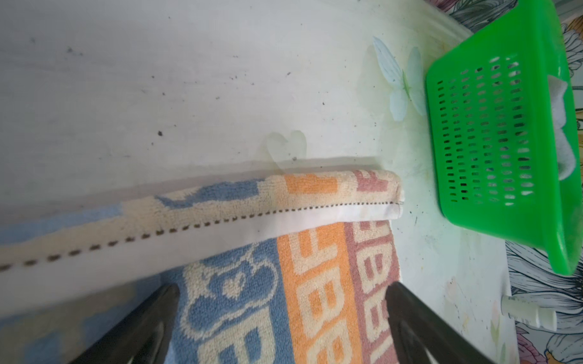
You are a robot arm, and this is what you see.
lens-to-surface at (x=393, y=289) distance:
0.094 metres
the surface at (x=376, y=42) camera range:
0.217 metres
distant one of the surface at (x=314, y=339), the surface at (x=375, y=286):
the surface at (x=375, y=286)
point-to-point distance the surface at (x=393, y=289)–the surface at (x=314, y=339):
0.089 metres
less depth (the surface at (x=385, y=91) vs the surface at (x=230, y=117)):
the surface at (x=230, y=117)
viewer distance to the surface at (x=471, y=191):
0.240 metres
distance the surface at (x=376, y=42) to the surface at (x=230, y=117):
0.182 metres
the surface at (x=375, y=286) distance from the surface at (x=471, y=191):
0.148 metres
